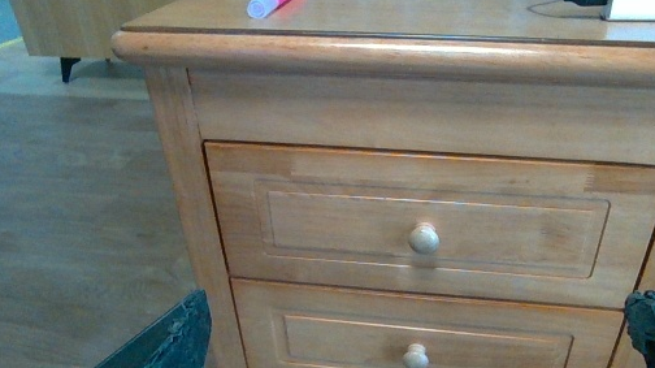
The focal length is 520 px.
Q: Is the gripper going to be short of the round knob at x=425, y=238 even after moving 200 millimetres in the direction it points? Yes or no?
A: yes
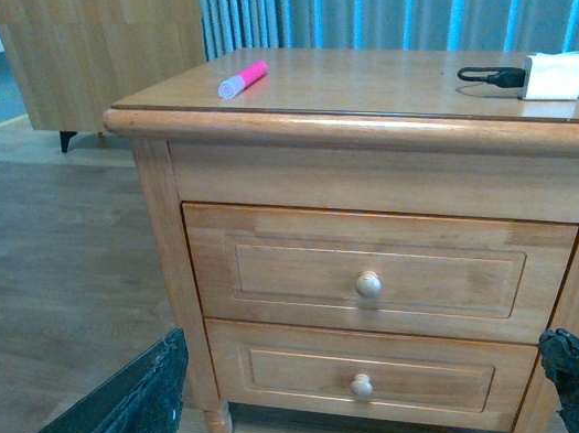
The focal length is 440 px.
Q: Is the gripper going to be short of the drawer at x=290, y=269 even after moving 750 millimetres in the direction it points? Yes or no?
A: no
